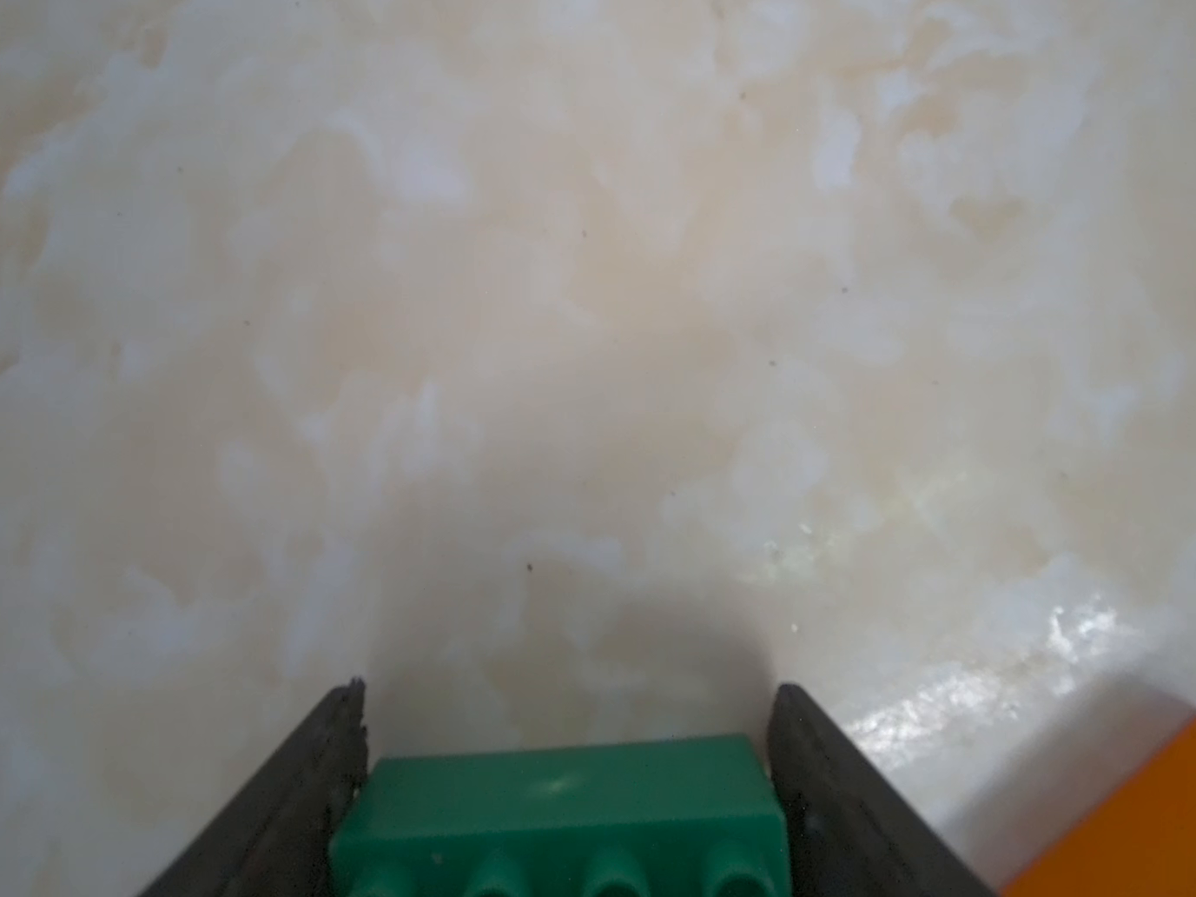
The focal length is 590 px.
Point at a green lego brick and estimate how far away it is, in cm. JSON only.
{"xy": [602, 833], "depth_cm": 7.6}
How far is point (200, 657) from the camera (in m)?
0.100
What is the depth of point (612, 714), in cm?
9.7
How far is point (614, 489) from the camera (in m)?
0.098
